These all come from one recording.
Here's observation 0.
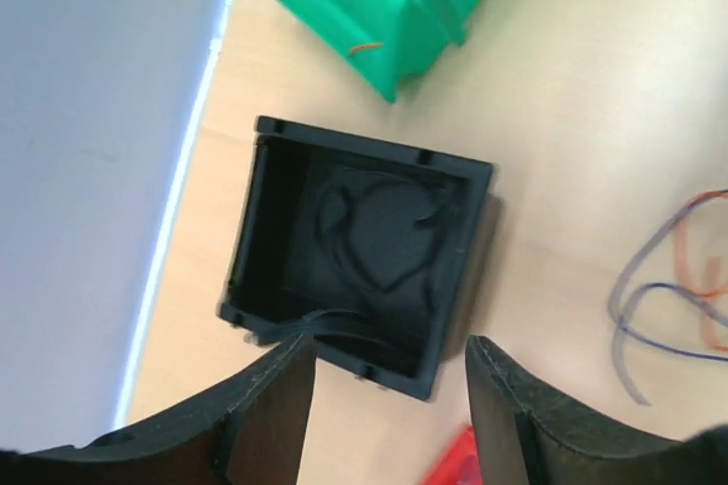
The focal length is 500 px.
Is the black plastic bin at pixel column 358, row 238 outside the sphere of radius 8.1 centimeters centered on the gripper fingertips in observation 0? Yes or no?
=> Yes.
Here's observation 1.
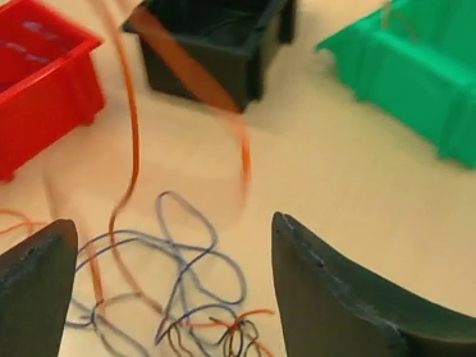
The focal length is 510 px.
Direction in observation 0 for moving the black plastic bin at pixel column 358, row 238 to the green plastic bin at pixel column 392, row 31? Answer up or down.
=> Up.
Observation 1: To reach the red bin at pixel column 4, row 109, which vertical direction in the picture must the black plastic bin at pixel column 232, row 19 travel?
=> Down.
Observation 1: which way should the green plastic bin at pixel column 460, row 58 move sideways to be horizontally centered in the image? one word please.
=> Left.
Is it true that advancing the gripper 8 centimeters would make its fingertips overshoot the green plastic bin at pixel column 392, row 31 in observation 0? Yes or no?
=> No.
